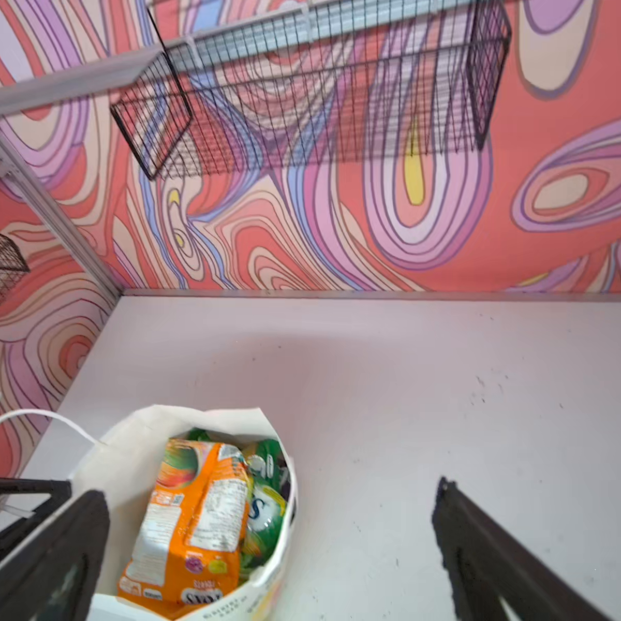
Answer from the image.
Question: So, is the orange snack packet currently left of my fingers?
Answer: yes

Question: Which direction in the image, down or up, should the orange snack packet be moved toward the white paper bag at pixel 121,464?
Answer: up

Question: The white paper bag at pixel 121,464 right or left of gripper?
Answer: left

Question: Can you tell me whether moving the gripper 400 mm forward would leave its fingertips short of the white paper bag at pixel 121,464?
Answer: no

